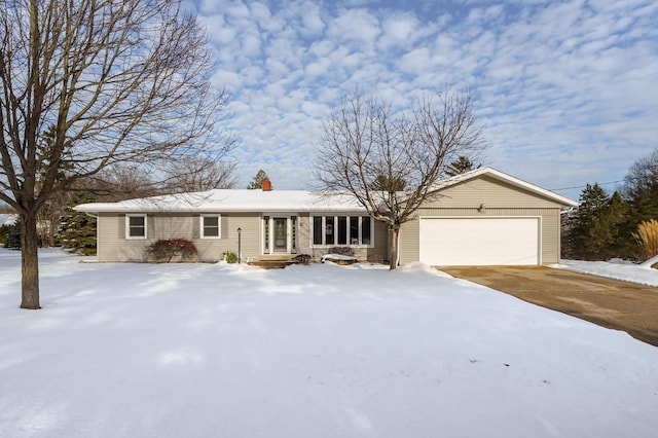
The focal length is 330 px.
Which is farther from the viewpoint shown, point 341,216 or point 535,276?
point 341,216

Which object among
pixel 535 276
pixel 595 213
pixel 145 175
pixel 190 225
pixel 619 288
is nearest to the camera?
pixel 145 175

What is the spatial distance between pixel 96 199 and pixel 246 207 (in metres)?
12.3

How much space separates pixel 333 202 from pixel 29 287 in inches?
404

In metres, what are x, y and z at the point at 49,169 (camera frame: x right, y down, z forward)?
(-4.81, -0.86, 5.75)

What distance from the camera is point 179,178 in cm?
675

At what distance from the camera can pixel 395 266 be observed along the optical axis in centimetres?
1136

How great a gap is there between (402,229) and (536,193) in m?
5.68

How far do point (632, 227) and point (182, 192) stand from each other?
2308 cm

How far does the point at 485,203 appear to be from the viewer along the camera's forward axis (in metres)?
13.6

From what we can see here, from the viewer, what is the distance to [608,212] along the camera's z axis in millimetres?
19594

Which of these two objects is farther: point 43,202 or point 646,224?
point 646,224

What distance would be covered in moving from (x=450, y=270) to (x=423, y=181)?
3.72 metres

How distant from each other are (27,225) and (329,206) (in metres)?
9.73

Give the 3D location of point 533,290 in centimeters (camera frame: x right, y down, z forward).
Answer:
(522, 183, 854)

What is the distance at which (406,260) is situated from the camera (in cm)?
1346

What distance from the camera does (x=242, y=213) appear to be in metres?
14.2

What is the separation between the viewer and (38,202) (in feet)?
19.5

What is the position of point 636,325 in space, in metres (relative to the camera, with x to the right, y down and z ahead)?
(5.11, 1.77, 5.54)

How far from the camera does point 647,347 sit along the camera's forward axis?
443cm

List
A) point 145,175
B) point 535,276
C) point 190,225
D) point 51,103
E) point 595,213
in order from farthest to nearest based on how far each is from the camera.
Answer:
point 595,213 → point 190,225 → point 535,276 → point 145,175 → point 51,103

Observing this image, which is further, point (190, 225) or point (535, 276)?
point (190, 225)

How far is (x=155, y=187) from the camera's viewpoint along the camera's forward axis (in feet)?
22.1
